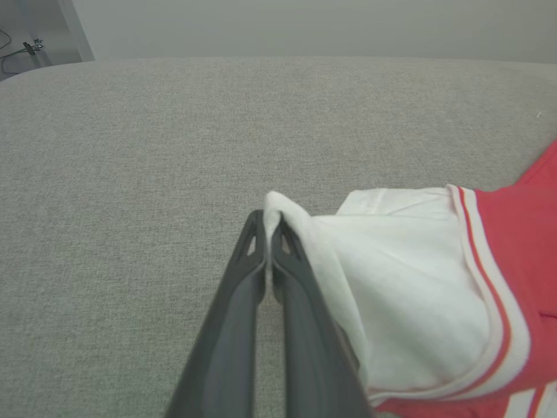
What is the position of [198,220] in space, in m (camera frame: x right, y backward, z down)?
(-0.054, -0.188, 0.008)

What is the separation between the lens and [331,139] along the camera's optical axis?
24.7 centimetres

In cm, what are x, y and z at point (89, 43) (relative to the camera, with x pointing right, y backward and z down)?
(-39.1, -53.6, -34.4)

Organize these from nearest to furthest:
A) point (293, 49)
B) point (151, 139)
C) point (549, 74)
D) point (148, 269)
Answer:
point (148, 269), point (151, 139), point (549, 74), point (293, 49)

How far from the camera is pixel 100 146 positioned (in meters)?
0.226

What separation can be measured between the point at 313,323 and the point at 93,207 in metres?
0.186

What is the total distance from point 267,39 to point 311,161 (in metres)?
0.451

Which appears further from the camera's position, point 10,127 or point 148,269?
point 10,127

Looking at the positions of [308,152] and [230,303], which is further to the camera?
[308,152]

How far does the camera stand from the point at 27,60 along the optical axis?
3.505ft

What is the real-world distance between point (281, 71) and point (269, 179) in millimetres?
185

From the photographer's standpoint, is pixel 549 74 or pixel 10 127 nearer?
pixel 10 127

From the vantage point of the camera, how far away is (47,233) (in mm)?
174

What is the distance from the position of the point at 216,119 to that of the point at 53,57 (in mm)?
1369

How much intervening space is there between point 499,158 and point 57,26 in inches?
75.39

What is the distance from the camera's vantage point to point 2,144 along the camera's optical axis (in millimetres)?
226

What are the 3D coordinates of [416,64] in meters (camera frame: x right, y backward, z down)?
(0.181, -0.373, -0.189)

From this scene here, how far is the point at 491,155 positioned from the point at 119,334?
1.010ft

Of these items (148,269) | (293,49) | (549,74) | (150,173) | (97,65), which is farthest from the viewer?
(293,49)

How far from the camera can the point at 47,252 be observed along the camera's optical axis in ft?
0.546

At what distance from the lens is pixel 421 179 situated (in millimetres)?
225

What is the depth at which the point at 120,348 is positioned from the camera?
0.142 m

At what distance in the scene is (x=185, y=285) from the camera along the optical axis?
163mm
